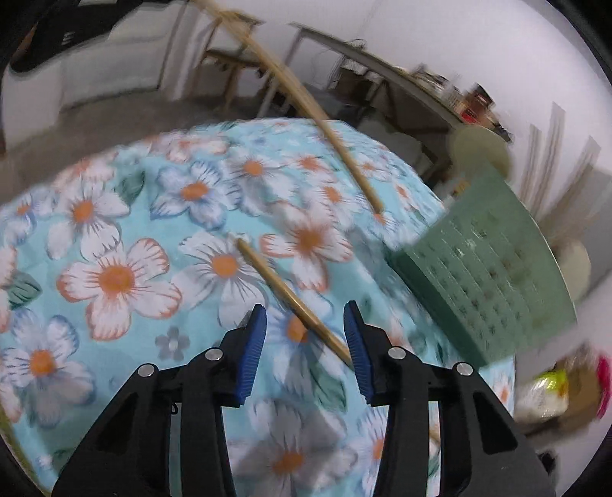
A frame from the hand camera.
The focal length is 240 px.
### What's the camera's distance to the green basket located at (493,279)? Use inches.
~6.3in.

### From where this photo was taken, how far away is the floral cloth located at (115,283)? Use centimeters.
~9.9cm.

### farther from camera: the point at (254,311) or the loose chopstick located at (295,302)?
The loose chopstick located at (295,302).

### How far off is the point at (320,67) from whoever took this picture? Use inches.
~58.7in.

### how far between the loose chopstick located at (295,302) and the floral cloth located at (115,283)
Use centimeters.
~10.9cm.

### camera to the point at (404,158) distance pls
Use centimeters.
~132.7cm.

